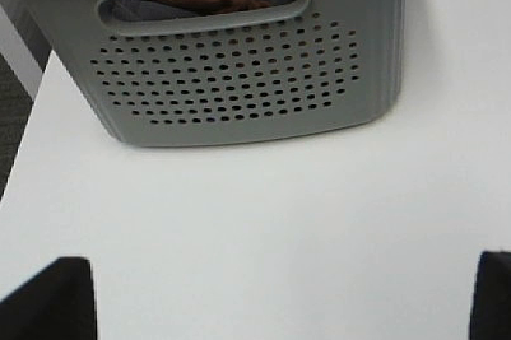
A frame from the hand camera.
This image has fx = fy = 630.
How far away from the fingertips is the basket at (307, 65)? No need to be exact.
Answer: around 29 centimeters
